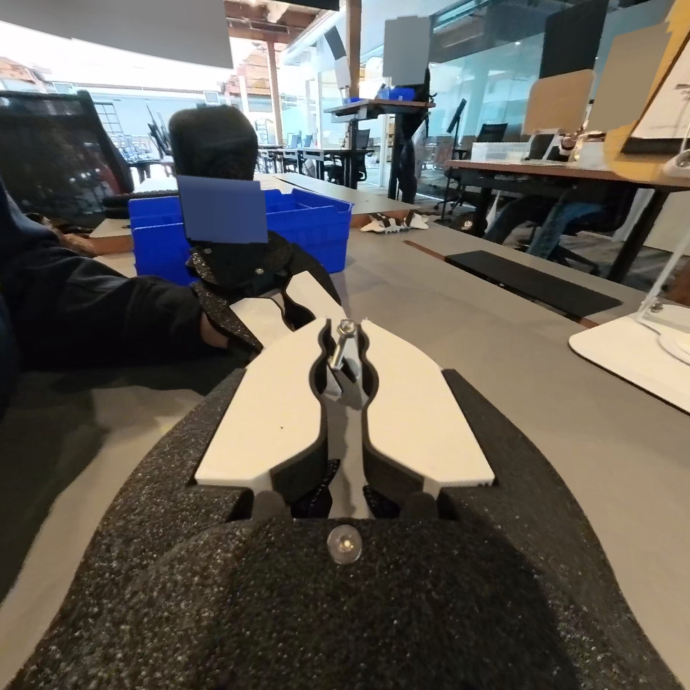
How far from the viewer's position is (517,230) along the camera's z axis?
3.364 m

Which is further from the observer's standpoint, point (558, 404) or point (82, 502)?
point (558, 404)

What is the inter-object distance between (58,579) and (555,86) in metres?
2.248

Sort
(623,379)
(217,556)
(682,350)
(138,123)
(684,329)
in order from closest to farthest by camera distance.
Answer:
1. (217,556)
2. (623,379)
3. (682,350)
4. (684,329)
5. (138,123)

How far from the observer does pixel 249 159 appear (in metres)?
0.172

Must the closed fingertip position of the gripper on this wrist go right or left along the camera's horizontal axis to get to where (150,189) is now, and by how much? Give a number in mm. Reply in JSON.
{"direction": "left", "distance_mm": 721}

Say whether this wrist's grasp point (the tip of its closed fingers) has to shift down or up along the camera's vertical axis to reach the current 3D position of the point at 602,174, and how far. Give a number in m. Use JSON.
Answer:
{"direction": "up", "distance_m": 0.727}

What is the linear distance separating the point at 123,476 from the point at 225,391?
0.542 ft

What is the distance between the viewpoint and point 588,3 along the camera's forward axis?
4.002 ft

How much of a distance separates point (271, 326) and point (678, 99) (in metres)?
0.400

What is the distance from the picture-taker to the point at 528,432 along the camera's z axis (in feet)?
0.710

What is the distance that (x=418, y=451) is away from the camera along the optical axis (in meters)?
0.068

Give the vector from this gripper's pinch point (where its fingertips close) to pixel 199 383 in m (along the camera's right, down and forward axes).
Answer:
(-0.130, 0.044, 0.116)

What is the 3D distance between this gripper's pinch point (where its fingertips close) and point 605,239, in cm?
419.3

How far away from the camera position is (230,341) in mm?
204

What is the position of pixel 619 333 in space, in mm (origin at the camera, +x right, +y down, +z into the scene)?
(305, -13, 322)

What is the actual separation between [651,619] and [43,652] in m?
0.219

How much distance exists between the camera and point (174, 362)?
0.281 metres

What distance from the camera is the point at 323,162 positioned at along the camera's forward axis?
4.390 metres

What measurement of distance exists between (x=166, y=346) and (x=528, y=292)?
1.505 ft

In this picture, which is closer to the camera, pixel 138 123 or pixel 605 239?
pixel 605 239

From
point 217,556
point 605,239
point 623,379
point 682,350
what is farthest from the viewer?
point 605,239

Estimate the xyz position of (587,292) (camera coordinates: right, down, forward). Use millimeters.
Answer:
(349, -75, 418)

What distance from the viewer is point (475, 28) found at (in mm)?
3927

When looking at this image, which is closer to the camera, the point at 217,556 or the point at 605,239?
the point at 217,556

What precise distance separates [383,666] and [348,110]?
390.1 cm

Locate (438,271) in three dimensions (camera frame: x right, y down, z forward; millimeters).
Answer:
(156, -124, 485)
